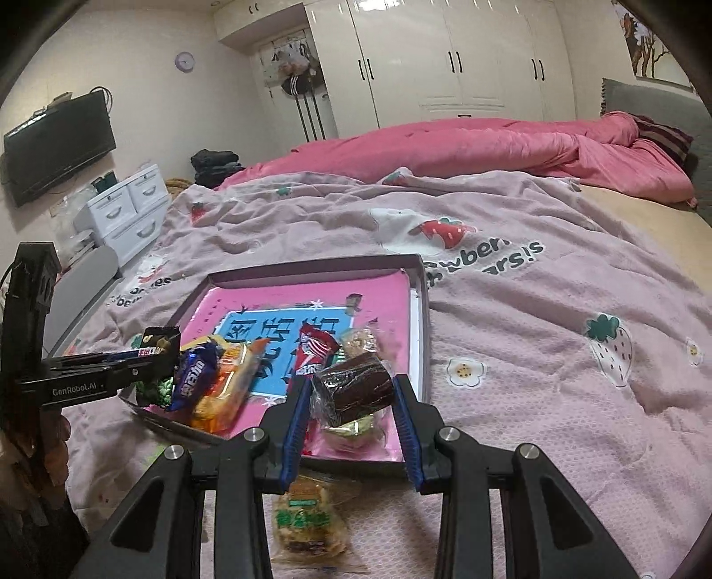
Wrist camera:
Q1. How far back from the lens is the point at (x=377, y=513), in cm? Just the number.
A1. 13.4

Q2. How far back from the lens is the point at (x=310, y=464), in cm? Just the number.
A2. 14.9

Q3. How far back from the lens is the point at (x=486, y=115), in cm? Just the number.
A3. 176.6

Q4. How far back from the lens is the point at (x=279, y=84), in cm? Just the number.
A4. 232.5

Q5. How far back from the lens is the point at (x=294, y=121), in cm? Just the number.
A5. 266.1

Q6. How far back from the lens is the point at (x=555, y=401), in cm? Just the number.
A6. 15.4

